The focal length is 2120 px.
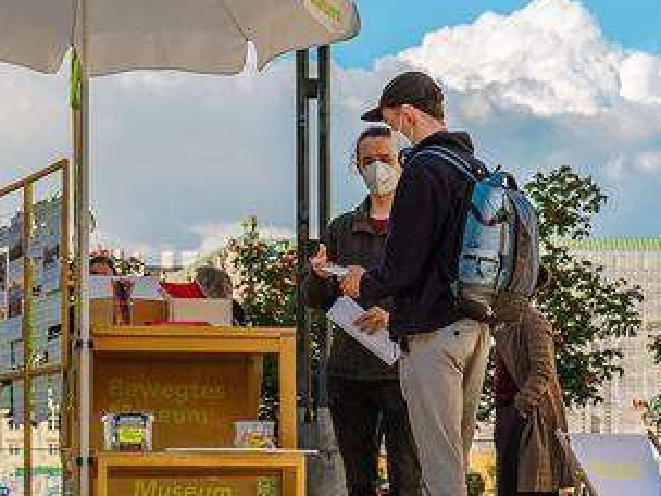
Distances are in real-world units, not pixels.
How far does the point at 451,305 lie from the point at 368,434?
57.9 inches

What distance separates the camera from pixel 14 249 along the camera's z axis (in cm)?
1171

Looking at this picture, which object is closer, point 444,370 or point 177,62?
point 444,370

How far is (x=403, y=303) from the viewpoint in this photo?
8.09 metres

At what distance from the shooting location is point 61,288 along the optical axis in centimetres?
976

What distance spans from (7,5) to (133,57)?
0.71 m

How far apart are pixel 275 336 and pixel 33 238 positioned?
6.08 feet

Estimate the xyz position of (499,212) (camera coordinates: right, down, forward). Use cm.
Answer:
(63, -13, 790)

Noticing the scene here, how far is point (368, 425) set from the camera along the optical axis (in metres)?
9.31

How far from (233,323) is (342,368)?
1327 mm

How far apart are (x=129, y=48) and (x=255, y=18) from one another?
90 centimetres

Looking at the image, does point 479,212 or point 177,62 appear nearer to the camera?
point 479,212

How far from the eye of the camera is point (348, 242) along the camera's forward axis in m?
9.33

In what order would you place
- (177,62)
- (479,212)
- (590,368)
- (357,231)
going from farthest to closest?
(590,368)
(177,62)
(357,231)
(479,212)

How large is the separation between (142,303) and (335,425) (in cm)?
107

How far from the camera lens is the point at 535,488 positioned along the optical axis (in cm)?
1228

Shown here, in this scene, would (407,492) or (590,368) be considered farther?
(590,368)

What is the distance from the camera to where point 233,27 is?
11.0 meters

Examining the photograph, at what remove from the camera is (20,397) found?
1144 cm

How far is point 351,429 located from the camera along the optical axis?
365 inches

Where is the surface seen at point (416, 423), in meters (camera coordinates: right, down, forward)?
(0.33, 0.66, 8.05)

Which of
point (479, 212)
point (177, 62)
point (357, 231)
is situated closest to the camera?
point (479, 212)

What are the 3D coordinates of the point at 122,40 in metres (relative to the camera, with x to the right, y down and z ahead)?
(-1.08, -1.09, 11.21)
